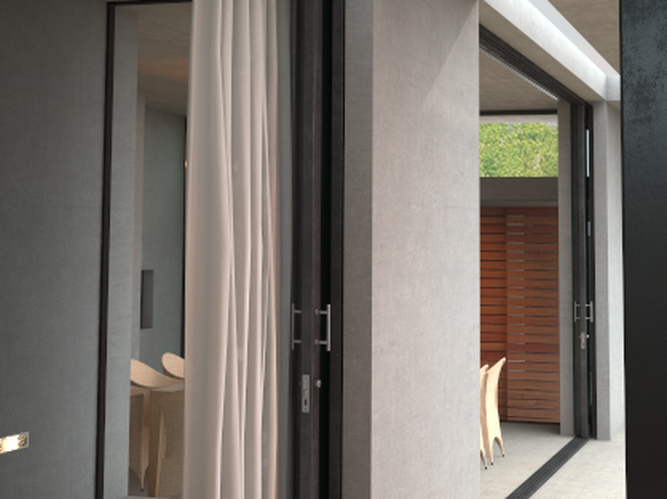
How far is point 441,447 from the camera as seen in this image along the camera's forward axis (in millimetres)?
7145

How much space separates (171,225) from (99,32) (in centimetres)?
758

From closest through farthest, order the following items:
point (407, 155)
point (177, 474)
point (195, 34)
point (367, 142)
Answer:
point (195, 34) < point (367, 142) < point (407, 155) < point (177, 474)

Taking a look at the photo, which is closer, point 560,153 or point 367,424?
point 367,424

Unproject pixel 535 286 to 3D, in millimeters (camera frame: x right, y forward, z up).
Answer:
(2607, 18467, -457)

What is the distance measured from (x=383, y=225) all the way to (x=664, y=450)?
447 centimetres

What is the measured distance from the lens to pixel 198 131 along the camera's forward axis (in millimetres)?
5362

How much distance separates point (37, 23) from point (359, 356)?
283 cm

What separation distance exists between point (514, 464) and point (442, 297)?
521 centimetres

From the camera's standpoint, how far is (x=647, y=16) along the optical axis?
167 centimetres

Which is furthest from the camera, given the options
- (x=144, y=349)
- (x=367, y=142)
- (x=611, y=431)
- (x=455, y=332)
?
(x=144, y=349)

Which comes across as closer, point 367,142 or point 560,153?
point 367,142

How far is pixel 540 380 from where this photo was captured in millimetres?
18457

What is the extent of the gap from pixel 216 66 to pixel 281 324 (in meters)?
1.21

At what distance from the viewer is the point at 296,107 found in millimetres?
6069

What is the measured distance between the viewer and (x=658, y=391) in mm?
1673

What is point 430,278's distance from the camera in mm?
6924

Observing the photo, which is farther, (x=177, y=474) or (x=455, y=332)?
(x=177, y=474)

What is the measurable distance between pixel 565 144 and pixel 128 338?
21.5ft

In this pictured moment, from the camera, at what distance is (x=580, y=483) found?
37.2 feet

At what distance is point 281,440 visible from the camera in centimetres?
597

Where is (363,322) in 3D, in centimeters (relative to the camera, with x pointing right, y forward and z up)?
(12, 596, -30)

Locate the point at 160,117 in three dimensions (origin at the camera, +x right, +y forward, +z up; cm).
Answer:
(-190, 1535, 145)
